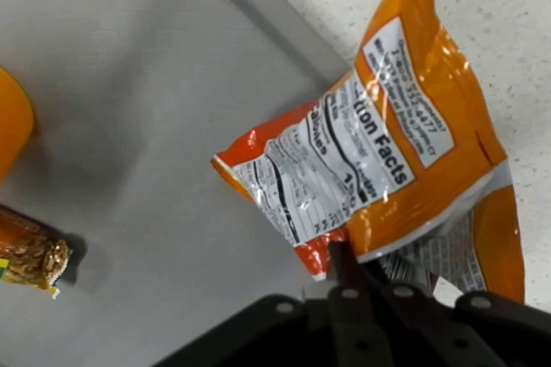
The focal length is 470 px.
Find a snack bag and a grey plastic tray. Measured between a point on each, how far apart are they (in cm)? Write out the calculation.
Snack bag: at (10, 247), depth ~ 28.4 cm
Grey plastic tray: at (153, 74), depth ~ 23.7 cm
Gap in the image plane ~ 13.2 cm
Depth gap = 28.4 - 23.7 = 4.7 cm
Distance = sqrt(gap in the image plane**2 + depth gap**2) = sqrt(13.2**2 + 4.7**2) = 14.0 cm
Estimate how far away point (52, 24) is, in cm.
22.7
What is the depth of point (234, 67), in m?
0.231
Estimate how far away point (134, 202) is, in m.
0.290
